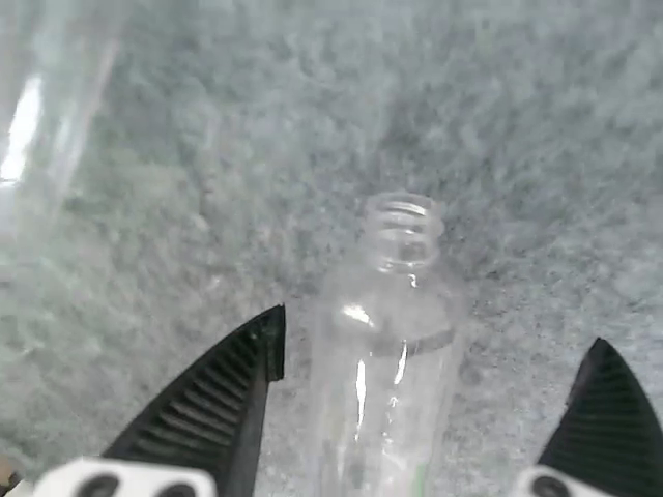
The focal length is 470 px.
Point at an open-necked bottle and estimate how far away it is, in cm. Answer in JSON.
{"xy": [388, 312], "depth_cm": 13.4}
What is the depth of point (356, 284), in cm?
13.5
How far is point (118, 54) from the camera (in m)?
0.119
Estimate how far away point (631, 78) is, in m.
0.115
